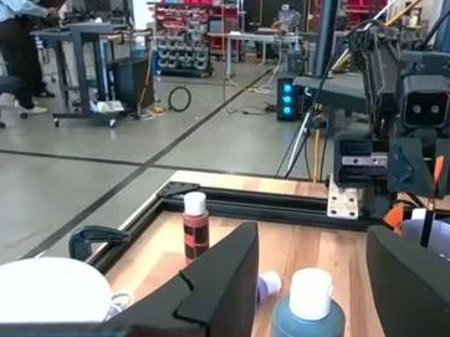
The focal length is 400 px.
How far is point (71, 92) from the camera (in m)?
4.27
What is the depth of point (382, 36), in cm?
64.9
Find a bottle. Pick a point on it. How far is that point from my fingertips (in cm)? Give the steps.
Where the fingertips would meet: at (314, 240), depth: about 11.0 cm
Bottle: at (307, 326), depth: about 25.7 cm
Forward = object depth - fingertip depth = 25.7 - 11.0 = 14.7 cm
Right of the fingertips: about 0.9 cm
Down from the fingertips: about 8.1 cm
Distance = sqrt(forward^2 + right^2 + down^2) = sqrt(14.7^2 + 0.9^2 + 8.1^2) = 16.8 cm
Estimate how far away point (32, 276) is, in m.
0.25
